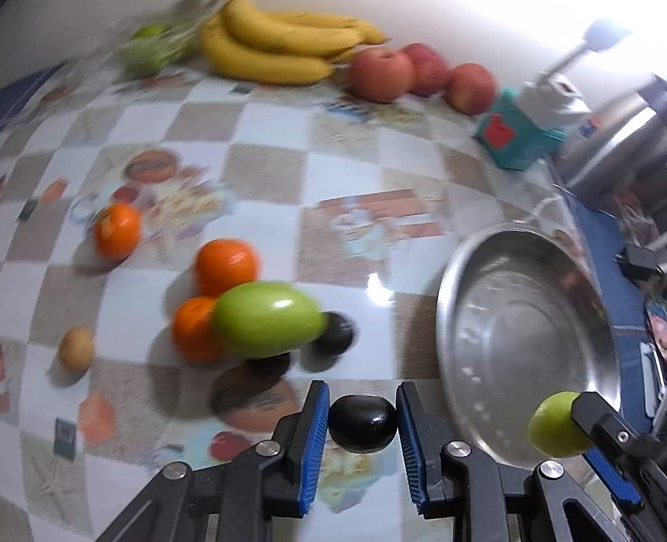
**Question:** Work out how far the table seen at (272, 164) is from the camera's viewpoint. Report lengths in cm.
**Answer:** 24.2 centimetres

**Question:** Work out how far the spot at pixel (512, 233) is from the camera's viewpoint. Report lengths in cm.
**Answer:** 23.3 centimetres

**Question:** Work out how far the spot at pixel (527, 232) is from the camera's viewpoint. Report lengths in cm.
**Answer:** 23.6 centimetres

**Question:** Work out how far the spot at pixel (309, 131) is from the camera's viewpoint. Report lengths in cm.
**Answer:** 26.9 centimetres

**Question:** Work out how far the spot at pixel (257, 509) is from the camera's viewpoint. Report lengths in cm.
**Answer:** 4.9 centimetres

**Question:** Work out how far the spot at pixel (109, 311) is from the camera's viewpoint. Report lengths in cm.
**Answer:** 16.4 centimetres

